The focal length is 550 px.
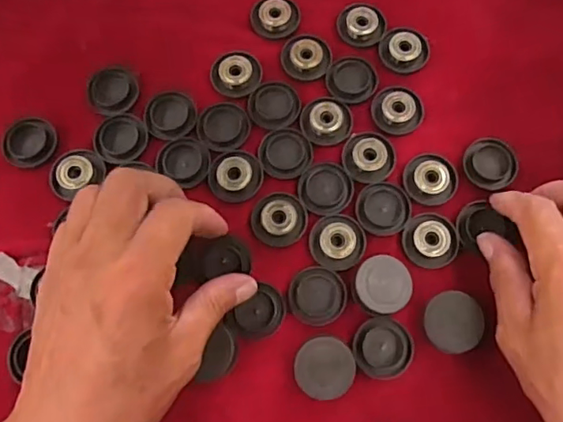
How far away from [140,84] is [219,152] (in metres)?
0.071

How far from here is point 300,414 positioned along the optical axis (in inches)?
11.94

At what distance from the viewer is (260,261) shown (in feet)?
1.066

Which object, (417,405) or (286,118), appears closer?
(417,405)

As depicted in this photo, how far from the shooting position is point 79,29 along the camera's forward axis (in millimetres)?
372

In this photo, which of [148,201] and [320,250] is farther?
[320,250]

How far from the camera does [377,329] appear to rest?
31.2cm

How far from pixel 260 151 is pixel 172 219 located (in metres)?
0.096

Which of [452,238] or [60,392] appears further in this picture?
[452,238]

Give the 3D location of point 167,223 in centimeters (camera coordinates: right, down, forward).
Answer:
(-5.3, 0.6, 26.0)

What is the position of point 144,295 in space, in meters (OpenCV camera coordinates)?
(-0.059, 0.036, 0.242)

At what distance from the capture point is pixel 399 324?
31.1cm

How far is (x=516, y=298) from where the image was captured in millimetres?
277

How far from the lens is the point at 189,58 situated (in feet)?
1.195

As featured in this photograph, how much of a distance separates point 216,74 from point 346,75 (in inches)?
3.32

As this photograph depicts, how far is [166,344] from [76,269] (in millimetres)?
52

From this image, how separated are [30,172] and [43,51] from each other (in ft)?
0.272

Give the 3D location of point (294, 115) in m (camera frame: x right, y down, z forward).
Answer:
(0.008, -0.061, 0.346)

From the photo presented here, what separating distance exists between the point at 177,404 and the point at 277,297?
0.078 m

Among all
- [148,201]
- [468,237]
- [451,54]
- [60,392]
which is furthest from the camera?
[451,54]

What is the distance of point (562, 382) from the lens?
240 millimetres

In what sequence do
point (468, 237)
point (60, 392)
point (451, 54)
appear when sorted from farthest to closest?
point (451, 54), point (468, 237), point (60, 392)

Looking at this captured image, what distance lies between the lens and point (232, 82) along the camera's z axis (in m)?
0.355
